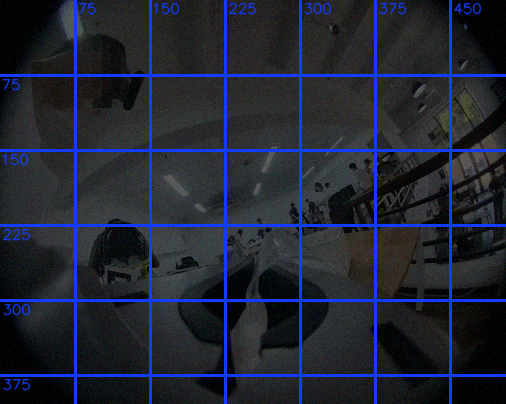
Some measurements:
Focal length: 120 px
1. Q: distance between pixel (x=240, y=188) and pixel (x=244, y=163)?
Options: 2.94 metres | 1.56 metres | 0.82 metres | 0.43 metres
2.94 metres
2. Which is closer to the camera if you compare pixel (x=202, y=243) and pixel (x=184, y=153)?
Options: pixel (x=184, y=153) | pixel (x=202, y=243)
pixel (x=184, y=153)
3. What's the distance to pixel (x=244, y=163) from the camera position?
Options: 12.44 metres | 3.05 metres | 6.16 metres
3.05 metres
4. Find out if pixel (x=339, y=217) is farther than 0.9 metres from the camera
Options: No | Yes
Yes
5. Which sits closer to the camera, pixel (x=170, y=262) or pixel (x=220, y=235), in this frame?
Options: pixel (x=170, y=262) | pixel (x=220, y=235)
pixel (x=170, y=262)
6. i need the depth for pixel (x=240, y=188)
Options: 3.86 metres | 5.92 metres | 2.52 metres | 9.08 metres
5.92 metres
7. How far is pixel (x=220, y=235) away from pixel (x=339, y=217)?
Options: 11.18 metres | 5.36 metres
5.36 metres
